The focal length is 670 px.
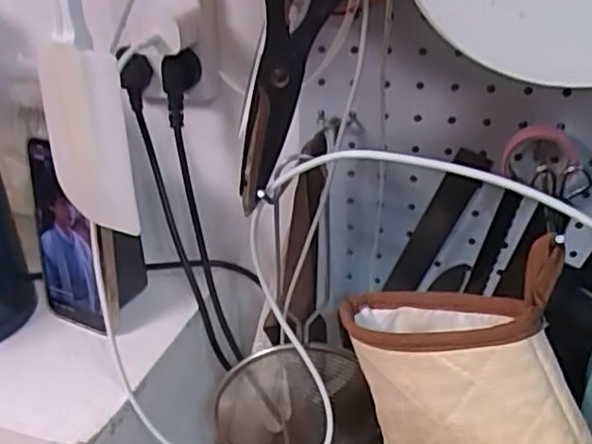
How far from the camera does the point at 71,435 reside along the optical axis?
1.459 feet

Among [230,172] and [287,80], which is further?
[230,172]

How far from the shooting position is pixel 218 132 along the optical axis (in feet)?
2.005

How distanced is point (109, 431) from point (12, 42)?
1.256 feet

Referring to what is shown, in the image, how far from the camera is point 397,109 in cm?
52.4

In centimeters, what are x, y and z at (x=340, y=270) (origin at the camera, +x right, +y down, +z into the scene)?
(3.8, 4.4, 60.2)

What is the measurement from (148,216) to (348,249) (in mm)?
198

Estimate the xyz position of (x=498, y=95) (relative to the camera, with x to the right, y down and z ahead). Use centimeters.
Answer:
(14.2, -8.9, 49.6)

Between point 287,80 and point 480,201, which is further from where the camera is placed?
point 480,201

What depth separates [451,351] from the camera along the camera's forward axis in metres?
0.359

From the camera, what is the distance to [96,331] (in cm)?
55.5

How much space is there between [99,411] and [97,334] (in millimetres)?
100

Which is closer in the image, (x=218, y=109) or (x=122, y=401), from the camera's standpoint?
(x=122, y=401)

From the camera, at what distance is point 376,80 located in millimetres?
511

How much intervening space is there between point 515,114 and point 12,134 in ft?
1.469

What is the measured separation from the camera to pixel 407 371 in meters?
0.379

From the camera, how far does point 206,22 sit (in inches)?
20.70

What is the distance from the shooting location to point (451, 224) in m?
0.553

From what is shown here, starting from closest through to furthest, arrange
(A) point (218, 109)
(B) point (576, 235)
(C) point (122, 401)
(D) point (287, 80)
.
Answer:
(D) point (287, 80) < (C) point (122, 401) < (B) point (576, 235) < (A) point (218, 109)

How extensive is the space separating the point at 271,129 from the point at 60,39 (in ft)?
0.427

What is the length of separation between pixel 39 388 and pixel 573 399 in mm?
369

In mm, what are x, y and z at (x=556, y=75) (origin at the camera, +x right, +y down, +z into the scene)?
(110, -62, 301)

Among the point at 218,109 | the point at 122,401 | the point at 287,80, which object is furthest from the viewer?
the point at 218,109
